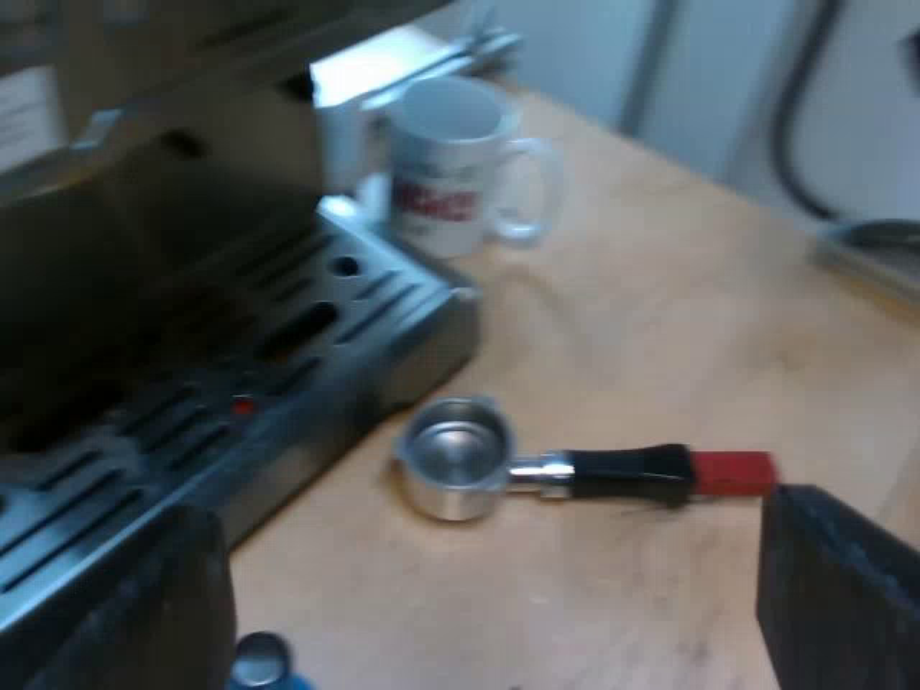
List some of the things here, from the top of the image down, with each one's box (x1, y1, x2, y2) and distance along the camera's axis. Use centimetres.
1. silver espresso machine: [0, 0, 479, 689]; 45.8 cm
2. white mug: [390, 76, 562, 257]; 61.0 cm
3. metal portafilter: [395, 397, 778, 520]; 46.5 cm

